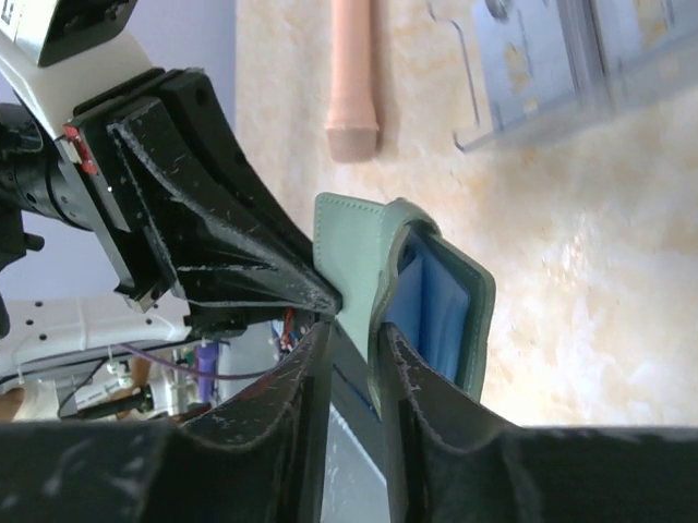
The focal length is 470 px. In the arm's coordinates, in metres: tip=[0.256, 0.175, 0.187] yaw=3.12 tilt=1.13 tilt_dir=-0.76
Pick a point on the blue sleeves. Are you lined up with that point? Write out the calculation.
Blue sleeves: at (429, 311)
Spot straight below the gripper: (651, 266)
Gap right in the image: about 0.004 m
Gap up in the image: about 0.003 m
Image right, in the arm's axes = (cos(yaw), sin(yaw)) = (cos(3.12), sin(3.12)) = (-1.000, 0.022)
Image up, in the arm's axes = (-sin(yaw), cos(yaw)) = (-0.022, -1.000)
Move = gap right * image right + gap up * image up = 0.004 * (-1.000, 0.022) + 0.003 * (-0.022, -1.000) = (-0.004, -0.003) m
New position = tip + move = (0.256, 0.175) + (-0.004, -0.003) = (0.252, 0.172) m
Length of the move = sqrt((-0.004)^2 + (-0.003)^2) = 0.005 m
Lined up (within 0.02 m)? 0.005 < 0.02, so yes
